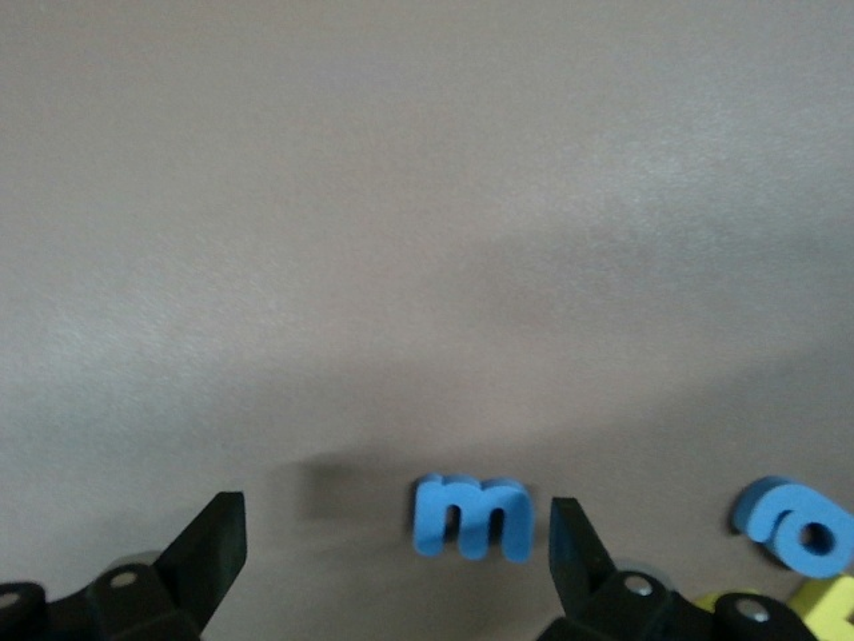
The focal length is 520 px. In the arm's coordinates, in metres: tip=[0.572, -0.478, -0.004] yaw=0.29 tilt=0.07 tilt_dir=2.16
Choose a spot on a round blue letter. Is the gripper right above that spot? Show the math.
Round blue letter: pixel (801, 528)
Spot straight below the gripper: (399, 517)
Gap right in the picture ≈ 0.124 m
Gap up in the picture ≈ -0.001 m
Picture right, in the arm's axes = (cos(yaw), sin(yaw)) = (cos(0.29), sin(0.29)) = (0.958, 0.286)
Picture up, in the arm's axes = (-sin(yaw), cos(yaw)) = (-0.286, 0.958)
Move = gap right * picture right + gap up * picture up = 0.124 * (0.958, 0.286) + (-0.001) * (-0.286, 0.958) = (0.119, 0.035) m
Target = tip + move = (0.572, -0.478) + (0.119, 0.035) = (0.691, -0.443) m
Distance to move = sqrt(0.119^2 + 0.035^2) = 0.124 m
Lined up (within 0.02 m)? 0.124 >= 0.02, so no
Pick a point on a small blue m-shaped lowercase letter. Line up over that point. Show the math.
Small blue m-shaped lowercase letter: pixel (471, 517)
Spot straight below the gripper: (399, 517)
Gap right in the picture ≈ 0.023 m
Gap up in the picture ≈ 0.003 m
Picture right, in the arm's axes = (cos(yaw), sin(yaw)) = (cos(0.29), sin(0.29)) = (0.958, 0.286)
Picture up, in the arm's axes = (-sin(yaw), cos(yaw)) = (-0.286, 0.958)
Move = gap right * picture right + gap up * picture up = 0.023 * (0.958, 0.286) + 0.003 * (-0.286, 0.958) = (0.021, 0.009) m
Target = tip + move = (0.572, -0.478) + (0.021, 0.009) = (0.593, -0.469) m
Distance to move = sqrt(0.021^2 + 0.009^2) = 0.023 m
Already lined up (within 0.02 m)? 0.023 >= 0.02, so no
